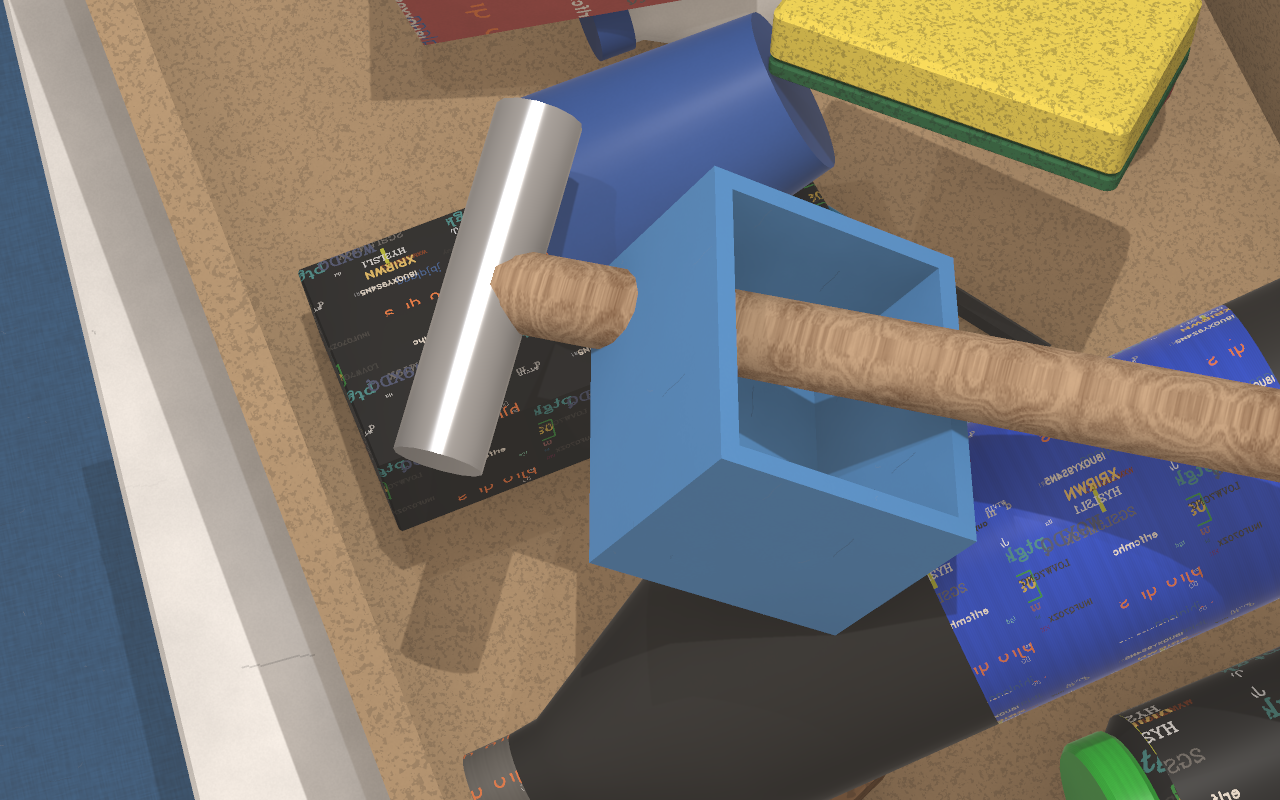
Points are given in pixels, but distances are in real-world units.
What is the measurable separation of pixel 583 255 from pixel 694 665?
0.457 feet

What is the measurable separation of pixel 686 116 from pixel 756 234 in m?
0.079

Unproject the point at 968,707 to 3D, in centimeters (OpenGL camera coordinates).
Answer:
(9.7, -9.1, -75.8)

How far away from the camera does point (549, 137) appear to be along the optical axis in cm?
75.6

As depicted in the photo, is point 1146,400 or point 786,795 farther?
point 786,795

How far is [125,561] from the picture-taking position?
1.719 metres

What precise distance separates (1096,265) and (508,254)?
27.7cm

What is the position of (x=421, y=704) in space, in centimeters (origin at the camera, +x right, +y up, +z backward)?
(-7.5, -10.5, -88.1)

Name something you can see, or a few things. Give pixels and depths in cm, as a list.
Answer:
- bin (686, 419): 68.5 cm
- hammer (777, 341): 71.7 cm

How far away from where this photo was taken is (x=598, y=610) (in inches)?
35.12

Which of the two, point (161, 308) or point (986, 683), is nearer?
point (986, 683)

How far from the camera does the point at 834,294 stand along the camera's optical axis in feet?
2.484

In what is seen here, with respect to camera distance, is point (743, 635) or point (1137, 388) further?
point (743, 635)

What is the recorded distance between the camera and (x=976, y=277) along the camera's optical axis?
36.69 inches

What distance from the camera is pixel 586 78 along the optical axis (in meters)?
0.822

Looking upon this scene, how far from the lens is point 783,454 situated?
2.516ft

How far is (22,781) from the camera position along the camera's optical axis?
1.673 m

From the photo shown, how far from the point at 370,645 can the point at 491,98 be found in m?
0.334
